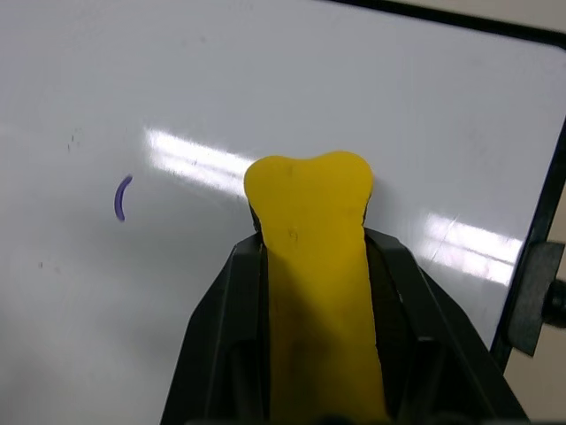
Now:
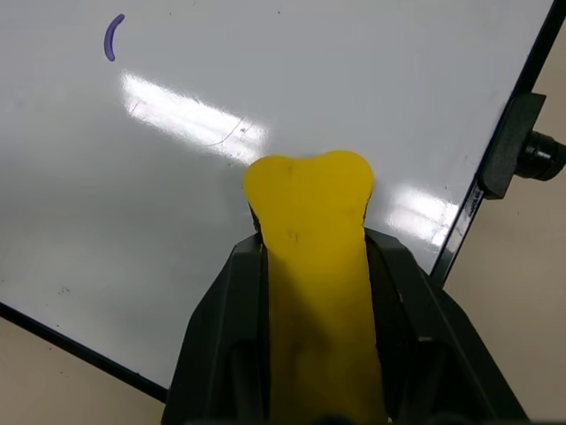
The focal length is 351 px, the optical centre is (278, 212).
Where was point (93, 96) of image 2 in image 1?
[107, 252]
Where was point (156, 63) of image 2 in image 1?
[164, 218]
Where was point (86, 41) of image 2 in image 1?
[99, 200]
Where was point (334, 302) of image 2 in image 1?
moved
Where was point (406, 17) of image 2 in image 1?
[403, 159]
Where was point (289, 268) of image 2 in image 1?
moved
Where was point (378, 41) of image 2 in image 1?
[377, 185]
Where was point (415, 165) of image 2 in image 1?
hidden
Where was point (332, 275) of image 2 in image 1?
moved
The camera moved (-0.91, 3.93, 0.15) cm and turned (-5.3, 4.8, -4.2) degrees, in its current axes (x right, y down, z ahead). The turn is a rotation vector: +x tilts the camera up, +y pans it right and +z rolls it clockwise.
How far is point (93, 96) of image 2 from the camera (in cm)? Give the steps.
Same point in image 1: (107, 252)
Lens distortion: small
Corrected for the turn = (107, 252) rotated by (5.3, -4.8, 4.2) degrees = (68, 206)
Parallax in y = 206 - 96 = 110 px
Pixels from centre = 206 - 212 = -6 px
Depth = (focal length * move down - pixels from centre * move ahead) / parallax = (351 * 3.93 - (-6) * 0.15) / 110 = (1379.43 - (-0.9)) / 110 = 1380.33 / 110 = 12.5 cm
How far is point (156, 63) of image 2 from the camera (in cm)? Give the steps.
Same point in image 1: (164, 218)
Lens distortion: small
Corrected for the turn = (164, 218) rotated by (5.3, -4.8, 4.2) degrees = (131, 175)
Parallax in y = 175 - 63 = 112 px
Pixels from centre = 175 - 212 = -37 px
Depth = (focal length * move down - pixels from centre * move ahead) / parallax = (351 * 3.93 - (-37) * 0.15) / 112 = (1379.43 - (-5.55)) / 112 = 1384.98 / 112 = 12.4 cm
